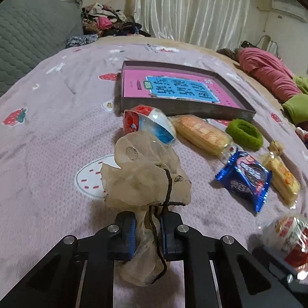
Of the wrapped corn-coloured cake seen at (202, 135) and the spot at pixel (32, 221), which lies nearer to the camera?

spot at pixel (32, 221)

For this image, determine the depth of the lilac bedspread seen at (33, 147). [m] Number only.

0.164

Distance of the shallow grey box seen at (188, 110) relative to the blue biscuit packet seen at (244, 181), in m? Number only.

0.168

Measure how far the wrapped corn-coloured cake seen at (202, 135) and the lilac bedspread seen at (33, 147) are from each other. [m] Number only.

0.249

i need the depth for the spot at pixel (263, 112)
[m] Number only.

0.352

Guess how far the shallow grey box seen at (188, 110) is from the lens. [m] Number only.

0.263

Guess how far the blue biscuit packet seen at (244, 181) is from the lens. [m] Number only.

0.148

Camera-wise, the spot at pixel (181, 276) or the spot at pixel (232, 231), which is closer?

spot at pixel (181, 276)

